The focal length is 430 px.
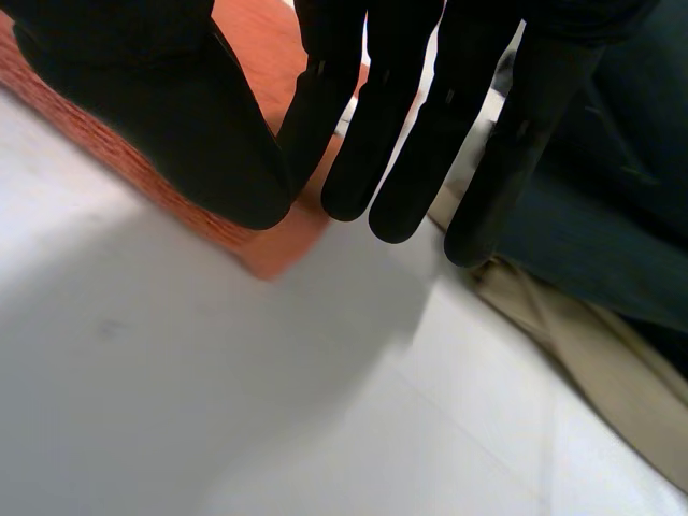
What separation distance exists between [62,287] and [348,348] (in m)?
0.080

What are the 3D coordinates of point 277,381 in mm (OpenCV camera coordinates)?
(-17, 34, 115)

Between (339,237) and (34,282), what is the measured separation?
0.095 m

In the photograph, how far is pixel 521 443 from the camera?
148 millimetres

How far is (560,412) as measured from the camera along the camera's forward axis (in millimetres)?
167

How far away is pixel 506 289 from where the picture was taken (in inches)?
7.23

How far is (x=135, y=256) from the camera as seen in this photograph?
115mm

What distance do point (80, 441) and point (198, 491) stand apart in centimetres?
2.7

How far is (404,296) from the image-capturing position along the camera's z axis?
0.528ft

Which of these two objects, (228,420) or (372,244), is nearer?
(228,420)

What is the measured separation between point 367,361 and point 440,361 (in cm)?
3.2

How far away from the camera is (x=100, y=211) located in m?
0.118

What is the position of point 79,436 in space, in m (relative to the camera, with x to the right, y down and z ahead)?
(-0.054, 0.038, 0.087)

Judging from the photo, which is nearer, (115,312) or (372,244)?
(115,312)

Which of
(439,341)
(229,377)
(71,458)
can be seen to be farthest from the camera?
(439,341)

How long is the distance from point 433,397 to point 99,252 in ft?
0.359

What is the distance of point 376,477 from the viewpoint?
0.367 ft

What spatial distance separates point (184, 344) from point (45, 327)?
3.0 cm

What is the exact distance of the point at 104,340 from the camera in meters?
0.098

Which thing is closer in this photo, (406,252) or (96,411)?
(96,411)

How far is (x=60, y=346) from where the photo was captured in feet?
0.303

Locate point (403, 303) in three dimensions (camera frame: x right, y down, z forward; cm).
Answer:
(2.4, 1.8, 15.9)

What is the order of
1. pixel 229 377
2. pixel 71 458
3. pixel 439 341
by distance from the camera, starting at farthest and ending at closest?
pixel 439 341, pixel 229 377, pixel 71 458
